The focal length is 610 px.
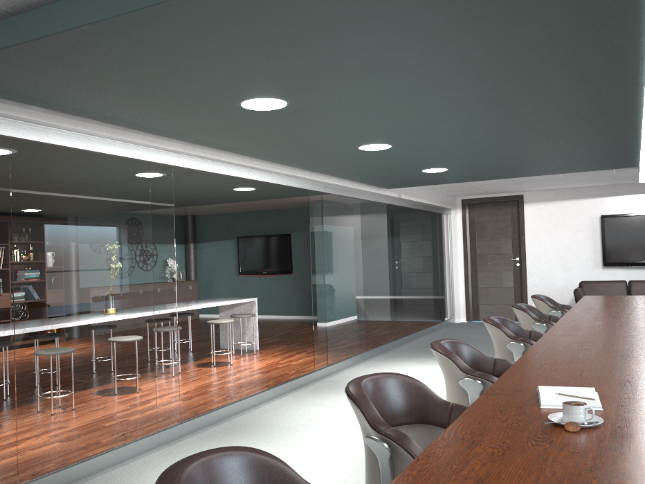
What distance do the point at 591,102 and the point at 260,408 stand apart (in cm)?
327

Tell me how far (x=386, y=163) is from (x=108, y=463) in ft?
11.0

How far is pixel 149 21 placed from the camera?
2101 millimetres

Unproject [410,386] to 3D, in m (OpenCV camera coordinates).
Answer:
(0.33, 0.54, 2.29)

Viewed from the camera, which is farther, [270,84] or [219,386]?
[219,386]

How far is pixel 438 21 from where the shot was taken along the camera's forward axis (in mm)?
2216

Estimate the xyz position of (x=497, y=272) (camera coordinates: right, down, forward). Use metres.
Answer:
(2.99, 0.52, 10.56)

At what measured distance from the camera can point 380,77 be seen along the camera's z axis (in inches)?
113

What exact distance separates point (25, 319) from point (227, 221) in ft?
32.5

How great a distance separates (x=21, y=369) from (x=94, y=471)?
79 cm

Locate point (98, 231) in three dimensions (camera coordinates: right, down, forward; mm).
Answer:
(-1335, -62, 3635)

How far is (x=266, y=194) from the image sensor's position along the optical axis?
7850 mm

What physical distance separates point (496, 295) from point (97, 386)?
820 cm

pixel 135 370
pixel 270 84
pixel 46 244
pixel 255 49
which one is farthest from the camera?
pixel 135 370

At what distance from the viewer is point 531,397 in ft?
6.80

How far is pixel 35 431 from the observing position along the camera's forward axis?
3.19 meters

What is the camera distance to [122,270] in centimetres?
379

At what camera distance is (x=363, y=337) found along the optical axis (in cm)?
713

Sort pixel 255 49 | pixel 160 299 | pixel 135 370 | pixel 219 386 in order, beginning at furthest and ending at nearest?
1. pixel 219 386
2. pixel 160 299
3. pixel 135 370
4. pixel 255 49

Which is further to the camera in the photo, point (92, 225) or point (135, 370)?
point (135, 370)

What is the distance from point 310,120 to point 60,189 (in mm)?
1488

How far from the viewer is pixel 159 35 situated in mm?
2238

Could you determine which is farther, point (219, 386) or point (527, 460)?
point (219, 386)
